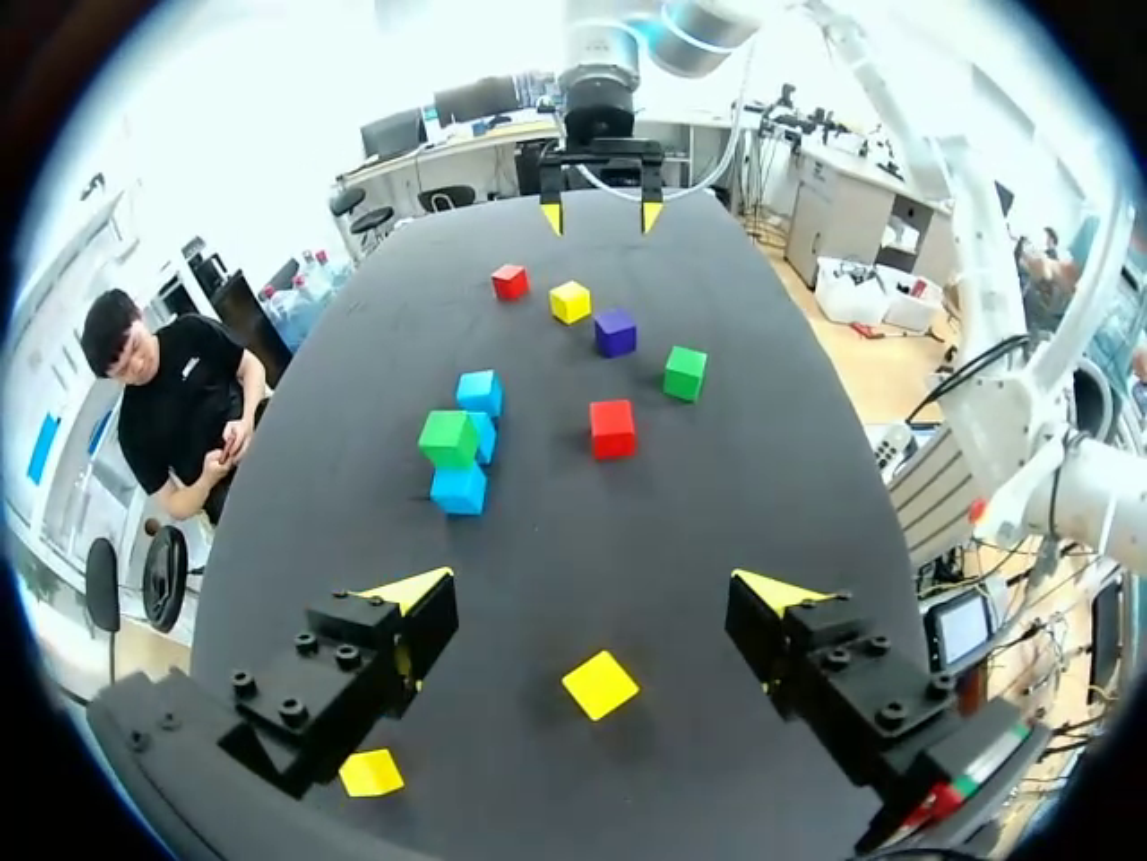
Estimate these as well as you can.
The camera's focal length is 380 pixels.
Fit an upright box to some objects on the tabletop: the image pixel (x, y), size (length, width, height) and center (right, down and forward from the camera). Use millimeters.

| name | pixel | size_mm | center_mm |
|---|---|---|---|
| blue cube | [457, 492] | [37, 25, 29] | [-80, 46, 263] |
| red cube | [612, 424] | [32, 31, 30] | [30, 1, 281] |

